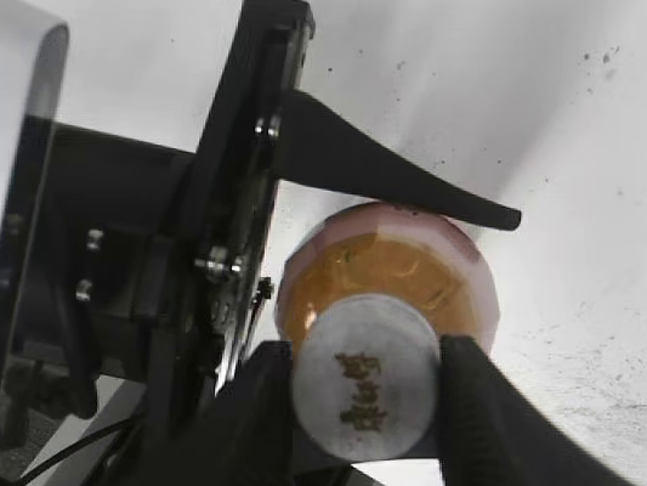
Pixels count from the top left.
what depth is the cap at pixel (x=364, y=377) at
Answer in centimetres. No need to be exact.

11

